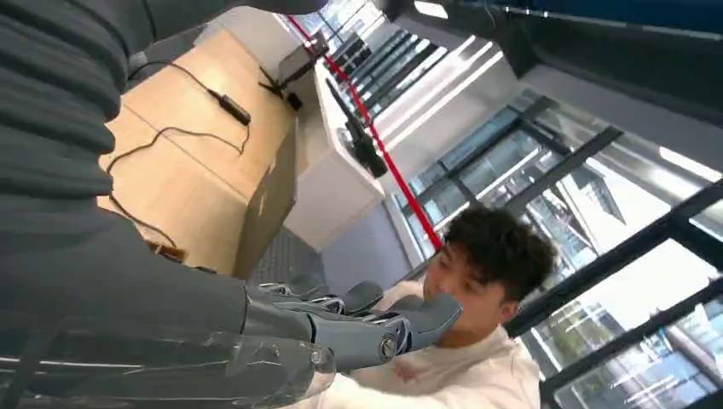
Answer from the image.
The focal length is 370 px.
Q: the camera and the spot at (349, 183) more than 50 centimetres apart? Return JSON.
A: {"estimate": true}
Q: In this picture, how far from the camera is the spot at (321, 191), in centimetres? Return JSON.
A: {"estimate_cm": 99}
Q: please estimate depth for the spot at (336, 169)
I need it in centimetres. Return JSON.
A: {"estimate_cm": 98}
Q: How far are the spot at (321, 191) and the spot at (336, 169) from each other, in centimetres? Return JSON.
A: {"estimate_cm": 7}
